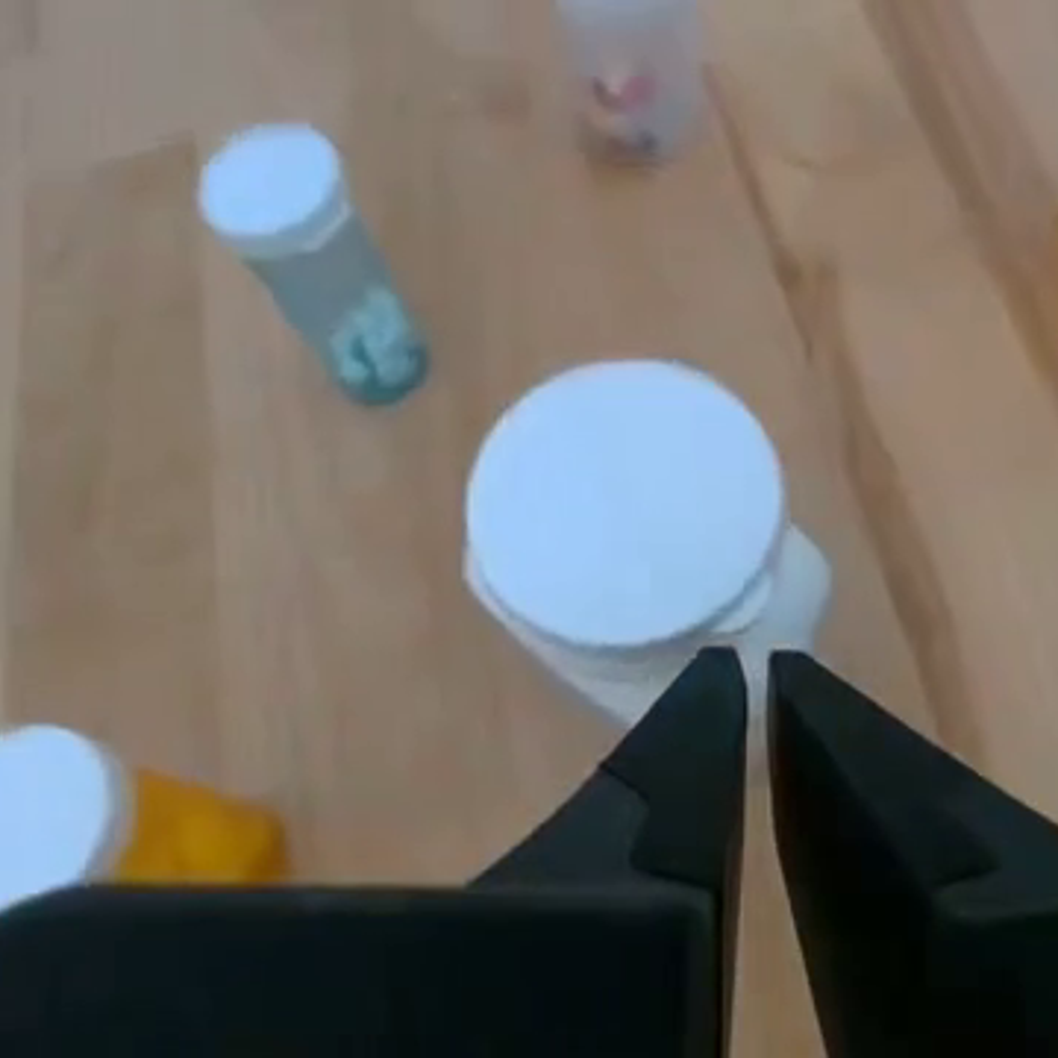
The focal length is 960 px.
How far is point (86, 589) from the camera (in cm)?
20.9
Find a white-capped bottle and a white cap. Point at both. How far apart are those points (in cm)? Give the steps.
White-capped bottle: pixel (274, 189), depth ≈ 16.9 cm
White cap: pixel (627, 495), depth ≈ 11.5 cm
Gap in the image plane ≈ 8.6 cm
Depth gap = 16.9 − 11.5 = 5.4 cm
Total distance = √(gap in the image plane² + depth gap²) = √(8.6² + 5.4²) = 10.2 cm
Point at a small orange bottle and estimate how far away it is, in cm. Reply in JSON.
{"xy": [51, 818], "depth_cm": 12.7}
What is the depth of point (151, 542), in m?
0.212
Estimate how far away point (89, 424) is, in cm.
22.6
